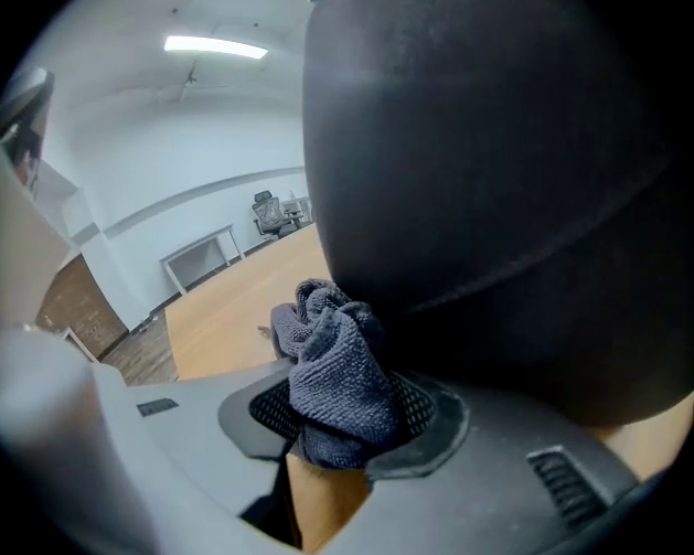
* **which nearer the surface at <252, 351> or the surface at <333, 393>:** The surface at <333, 393>.
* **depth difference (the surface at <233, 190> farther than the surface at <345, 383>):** 2.4 m.
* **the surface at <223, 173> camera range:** 2.2 m.
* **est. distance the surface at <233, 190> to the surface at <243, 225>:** 0.7 m.
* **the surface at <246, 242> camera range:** 3.0 m.
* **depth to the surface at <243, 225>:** 2.8 m.
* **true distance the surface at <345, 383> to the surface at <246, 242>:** 3.6 m.
